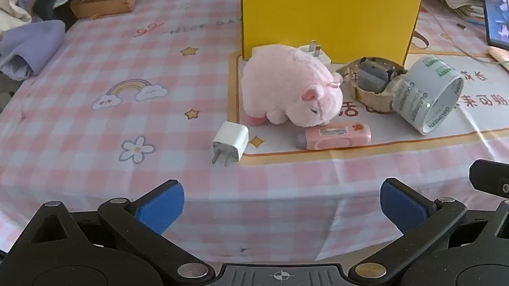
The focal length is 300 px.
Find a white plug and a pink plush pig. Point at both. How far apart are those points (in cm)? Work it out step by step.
White plug: pixel (229, 143), depth: about 27.2 cm
Pink plush pig: pixel (292, 86), depth: about 27.8 cm
Difference across the image: about 7.7 cm
Depth difference = 27.8 - 27.2 = 0.6 cm
Straight-line distance = sqrt(difference across the image^2 + depth difference^2) = sqrt(7.7^2 + 0.6^2) = 7.7 cm
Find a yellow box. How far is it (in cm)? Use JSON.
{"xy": [331, 11], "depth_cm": 36.7}
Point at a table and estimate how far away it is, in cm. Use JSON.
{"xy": [79, 88], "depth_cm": 36.0}
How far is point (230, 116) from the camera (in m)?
0.334
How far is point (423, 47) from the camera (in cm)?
49.0
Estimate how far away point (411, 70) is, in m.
0.299
